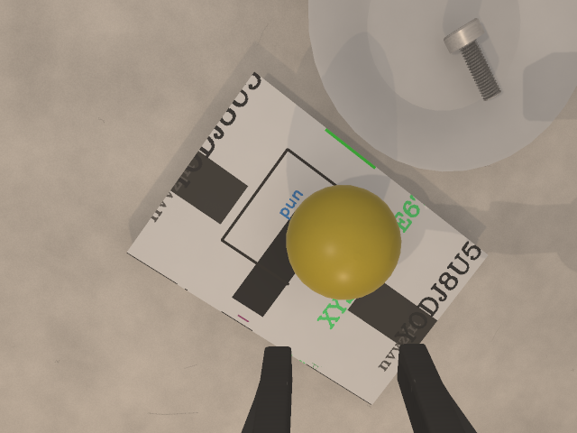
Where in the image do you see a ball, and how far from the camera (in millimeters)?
(343, 242), 195 millimeters

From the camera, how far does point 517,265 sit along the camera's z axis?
0.29 m

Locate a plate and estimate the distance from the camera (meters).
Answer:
[435,87], 0.260 meters

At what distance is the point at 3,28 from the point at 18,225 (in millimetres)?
118

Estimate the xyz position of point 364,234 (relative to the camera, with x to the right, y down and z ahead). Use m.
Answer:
(0.039, 0.009, 0.196)

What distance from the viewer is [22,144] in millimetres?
252

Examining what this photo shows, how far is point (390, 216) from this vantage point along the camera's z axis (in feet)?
0.69

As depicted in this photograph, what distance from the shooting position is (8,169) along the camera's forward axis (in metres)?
0.25

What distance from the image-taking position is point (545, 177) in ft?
0.92

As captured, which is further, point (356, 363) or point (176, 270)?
point (356, 363)

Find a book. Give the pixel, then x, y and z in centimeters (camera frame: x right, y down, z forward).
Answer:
(246, 236), at (-2.7, 1.3, 25.7)

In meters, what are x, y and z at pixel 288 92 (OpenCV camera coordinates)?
(0.001, -0.081, 0.258)

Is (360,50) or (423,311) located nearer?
(360,50)

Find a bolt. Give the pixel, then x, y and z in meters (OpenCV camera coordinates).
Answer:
(473, 57), at (0.119, -0.101, 0.243)

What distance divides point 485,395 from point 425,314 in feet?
0.33

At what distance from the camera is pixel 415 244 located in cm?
26.7

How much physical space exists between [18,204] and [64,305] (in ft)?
0.23

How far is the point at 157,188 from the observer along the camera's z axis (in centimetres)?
26.2

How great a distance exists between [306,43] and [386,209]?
0.12m

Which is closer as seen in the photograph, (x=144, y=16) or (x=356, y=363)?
(x=144, y=16)

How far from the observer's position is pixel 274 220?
0.843ft
